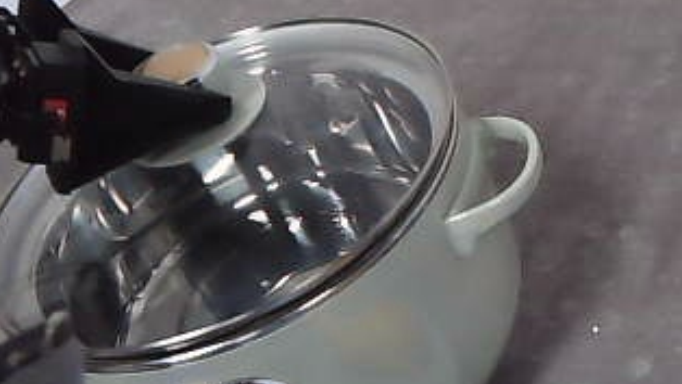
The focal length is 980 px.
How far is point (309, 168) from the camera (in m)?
0.548
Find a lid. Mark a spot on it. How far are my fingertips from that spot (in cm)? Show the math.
Where the fingertips would meet: pixel (427, 341), depth ≈ 13.4 cm
Lid: pixel (185, 244), depth ≈ 53.5 cm
Ahead = object depth − fingertip depth = 53.5 − 13.4 = 40.1 cm
Right of the fingertips ≈ -13.2 cm
Down from the fingertips ≈ 2.4 cm
Total distance = √(ahead² + right² + down²) = √(40.1² + (-13.2)² + 2.4²) = 42.3 cm
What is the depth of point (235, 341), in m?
0.380
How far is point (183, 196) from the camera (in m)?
0.531
